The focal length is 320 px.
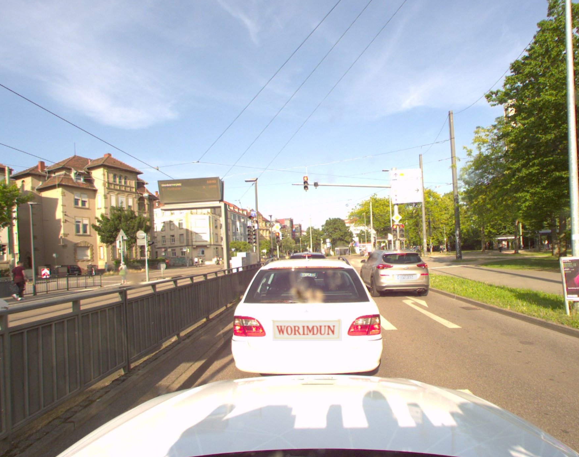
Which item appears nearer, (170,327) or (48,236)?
(170,327)

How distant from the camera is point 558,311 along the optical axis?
21.1ft

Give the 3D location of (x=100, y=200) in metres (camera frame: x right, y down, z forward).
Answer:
(-27.65, -3.91, 49.49)

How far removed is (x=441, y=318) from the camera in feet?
23.0

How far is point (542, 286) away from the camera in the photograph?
973cm

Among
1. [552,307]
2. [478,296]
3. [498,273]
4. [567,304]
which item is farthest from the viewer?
[498,273]

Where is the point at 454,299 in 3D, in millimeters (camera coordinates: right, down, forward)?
(5280, 2243, 9871)

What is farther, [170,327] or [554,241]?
[554,241]

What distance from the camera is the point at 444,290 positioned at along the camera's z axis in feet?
36.6

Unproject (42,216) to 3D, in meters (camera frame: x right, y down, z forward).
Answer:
(-34.86, -1.55, 48.06)

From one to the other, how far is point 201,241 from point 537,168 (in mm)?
69947

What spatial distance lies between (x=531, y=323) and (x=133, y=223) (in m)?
44.3

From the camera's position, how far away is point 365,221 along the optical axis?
222ft

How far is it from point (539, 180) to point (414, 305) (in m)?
11.0

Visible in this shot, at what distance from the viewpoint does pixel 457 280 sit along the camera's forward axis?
13.0m

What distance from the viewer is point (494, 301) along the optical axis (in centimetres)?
824

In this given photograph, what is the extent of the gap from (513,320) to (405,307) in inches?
102

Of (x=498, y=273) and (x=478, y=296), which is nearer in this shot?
(x=478, y=296)

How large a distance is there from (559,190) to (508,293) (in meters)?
8.26

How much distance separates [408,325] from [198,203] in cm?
613

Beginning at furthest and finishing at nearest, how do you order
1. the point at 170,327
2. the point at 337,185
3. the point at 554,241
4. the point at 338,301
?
the point at 554,241 > the point at 337,185 > the point at 170,327 > the point at 338,301

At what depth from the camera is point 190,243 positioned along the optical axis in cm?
7590

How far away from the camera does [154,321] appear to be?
440 centimetres
